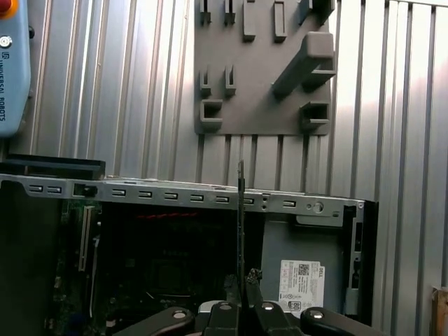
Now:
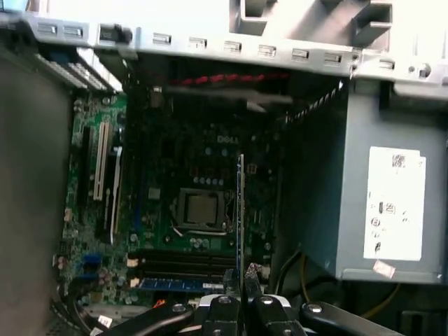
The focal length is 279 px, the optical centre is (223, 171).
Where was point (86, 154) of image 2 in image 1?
[73, 229]
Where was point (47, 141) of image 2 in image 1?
[40, 228]
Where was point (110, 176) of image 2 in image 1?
[89, 264]
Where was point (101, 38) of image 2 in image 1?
[75, 194]
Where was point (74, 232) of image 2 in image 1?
[63, 296]
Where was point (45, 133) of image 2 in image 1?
[38, 223]
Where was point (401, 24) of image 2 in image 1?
[342, 111]
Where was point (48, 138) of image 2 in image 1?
[40, 226]
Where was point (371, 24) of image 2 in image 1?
[310, 121]
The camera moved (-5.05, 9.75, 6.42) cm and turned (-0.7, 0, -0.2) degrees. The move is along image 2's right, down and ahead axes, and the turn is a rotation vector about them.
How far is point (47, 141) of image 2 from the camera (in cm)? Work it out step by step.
In image 1: (40, 228)
Lens distortion: small
Corrected for the turn = (40, 228) rotated by (0.7, 0, 0.2) degrees = (40, 224)
Parallax in y = 224 - 141 = 83 px
Pixels from centre = 224 - 171 = 53 px
Depth = (focal length * move down - pixels from centre * move ahead) / parallax = (279 * 9.75 - 53 * 6.42) / 83 = (2720.25 - 340.26) / 83 = 2379.99 / 83 = 28.7 cm
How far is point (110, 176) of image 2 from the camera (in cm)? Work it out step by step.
In image 1: (89, 264)
Lens distortion: small
Corrected for the turn = (89, 264) rotated by (0.7, 0, 0.2) degrees = (89, 260)
Parallax in y = 260 - 176 = 84 px
Pixels from centre = 260 - 171 = 89 px
Depth = (focal length * move down - pixels from centre * move ahead) / parallax = (279 * 9.75 - 89 * 6.42) / 84 = (2720.25 - 571.38) / 84 = 2148.87 / 84 = 25.6 cm
